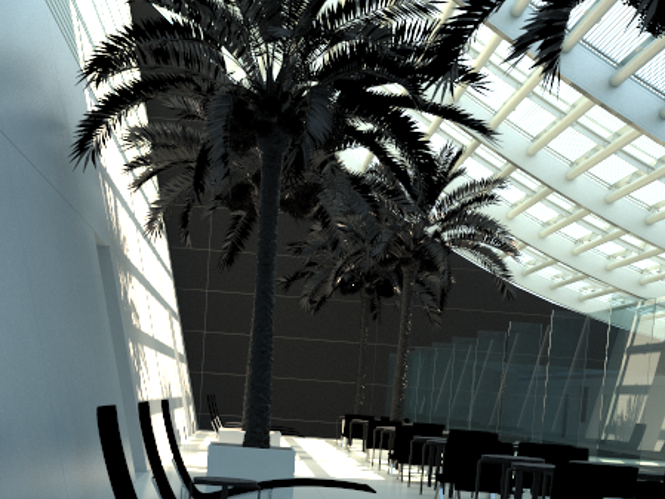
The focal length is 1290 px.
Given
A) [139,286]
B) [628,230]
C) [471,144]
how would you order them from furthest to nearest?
[471,144] > [628,230] > [139,286]

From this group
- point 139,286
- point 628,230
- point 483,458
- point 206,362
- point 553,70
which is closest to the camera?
point 553,70

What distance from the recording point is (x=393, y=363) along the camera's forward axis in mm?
37444

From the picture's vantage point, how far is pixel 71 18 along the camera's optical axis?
19493 millimetres

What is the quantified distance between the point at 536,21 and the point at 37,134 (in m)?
4.87

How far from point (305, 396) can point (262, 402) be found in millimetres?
24749

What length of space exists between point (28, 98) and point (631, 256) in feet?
70.2

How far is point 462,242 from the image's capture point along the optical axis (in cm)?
2886

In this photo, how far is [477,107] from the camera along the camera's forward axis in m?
27.9

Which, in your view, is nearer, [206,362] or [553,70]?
[553,70]

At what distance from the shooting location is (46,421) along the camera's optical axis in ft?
33.7

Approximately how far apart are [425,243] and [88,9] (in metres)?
8.63

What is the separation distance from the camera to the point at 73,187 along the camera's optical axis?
15.5m

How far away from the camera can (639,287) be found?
112 feet

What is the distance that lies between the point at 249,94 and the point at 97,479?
5075 millimetres

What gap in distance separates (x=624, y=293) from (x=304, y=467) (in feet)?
55.4

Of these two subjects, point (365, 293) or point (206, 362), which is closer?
point (365, 293)

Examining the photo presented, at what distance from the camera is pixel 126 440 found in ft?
54.1

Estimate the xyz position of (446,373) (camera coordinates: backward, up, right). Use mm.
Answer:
(-28963, -2736, 2543)

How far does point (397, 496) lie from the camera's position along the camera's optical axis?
17.3m

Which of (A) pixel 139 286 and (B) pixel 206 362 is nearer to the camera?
(A) pixel 139 286

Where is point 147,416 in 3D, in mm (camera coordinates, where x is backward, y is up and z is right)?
(-9804, -1251, -1411)

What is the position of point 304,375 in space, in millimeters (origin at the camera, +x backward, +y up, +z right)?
(-39748, -3798, -860)
